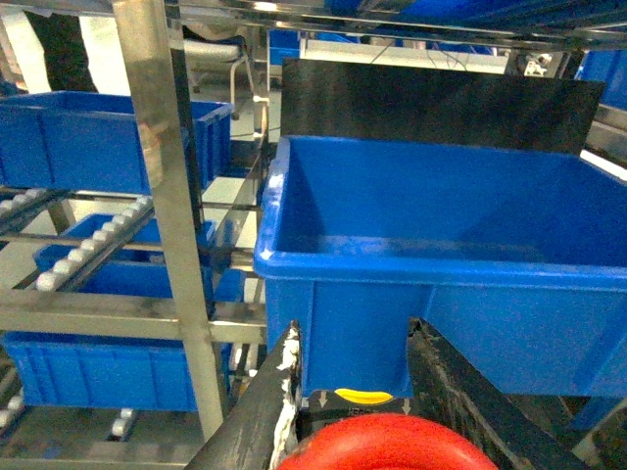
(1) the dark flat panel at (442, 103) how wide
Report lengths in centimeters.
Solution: about 10.1 centimeters
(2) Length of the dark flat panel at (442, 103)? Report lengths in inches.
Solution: about 18.3 inches
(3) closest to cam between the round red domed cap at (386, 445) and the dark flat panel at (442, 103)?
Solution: the round red domed cap
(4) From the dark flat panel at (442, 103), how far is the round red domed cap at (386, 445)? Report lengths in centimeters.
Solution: about 58.3 centimeters
